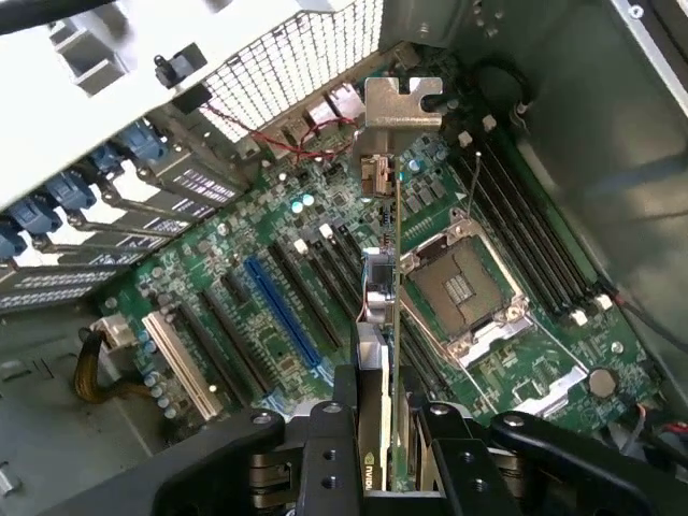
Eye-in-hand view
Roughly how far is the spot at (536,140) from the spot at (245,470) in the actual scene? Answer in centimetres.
27.2 cm.
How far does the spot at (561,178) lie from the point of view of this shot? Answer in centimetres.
28.0 cm.
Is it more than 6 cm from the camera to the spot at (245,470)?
Yes.
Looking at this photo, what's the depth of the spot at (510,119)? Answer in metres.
0.294 m.
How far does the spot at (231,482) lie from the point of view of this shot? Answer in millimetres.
91 mm.
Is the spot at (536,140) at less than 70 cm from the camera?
Yes.
